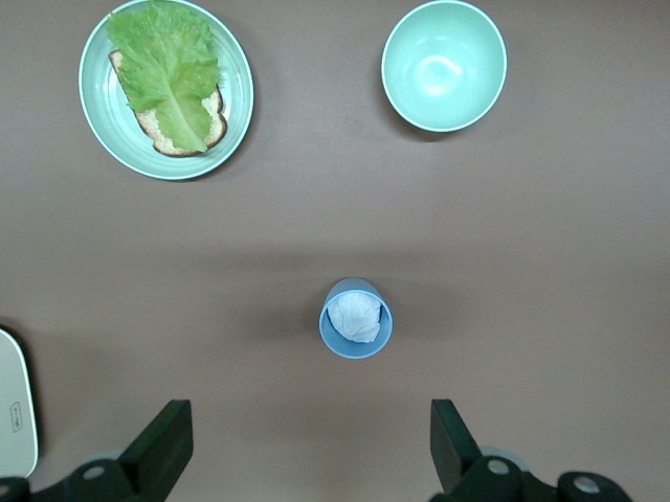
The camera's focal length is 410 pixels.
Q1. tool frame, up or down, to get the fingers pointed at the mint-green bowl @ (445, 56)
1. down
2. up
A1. 2

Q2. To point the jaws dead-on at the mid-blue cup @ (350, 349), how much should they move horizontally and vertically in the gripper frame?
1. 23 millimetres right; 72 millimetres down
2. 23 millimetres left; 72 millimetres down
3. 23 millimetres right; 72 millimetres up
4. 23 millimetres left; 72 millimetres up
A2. 1

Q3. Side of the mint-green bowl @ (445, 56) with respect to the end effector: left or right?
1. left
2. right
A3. 2

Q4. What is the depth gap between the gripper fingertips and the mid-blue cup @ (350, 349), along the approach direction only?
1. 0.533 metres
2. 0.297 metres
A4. 2

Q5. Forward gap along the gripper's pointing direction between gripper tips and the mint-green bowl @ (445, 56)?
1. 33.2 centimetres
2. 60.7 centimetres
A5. 1

